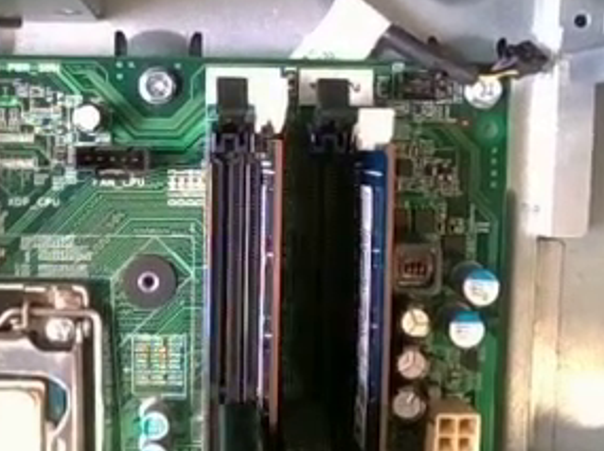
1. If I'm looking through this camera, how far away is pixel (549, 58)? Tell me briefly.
Looks like 19.9 centimeters.
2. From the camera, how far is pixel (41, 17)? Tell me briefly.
Looks like 18.0 centimeters.
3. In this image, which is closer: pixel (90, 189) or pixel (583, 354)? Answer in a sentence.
Pixel (90, 189) is closer to the camera.
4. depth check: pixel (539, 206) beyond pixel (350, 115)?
yes
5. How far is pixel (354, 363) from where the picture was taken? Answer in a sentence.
It's about 16.8 centimeters away.
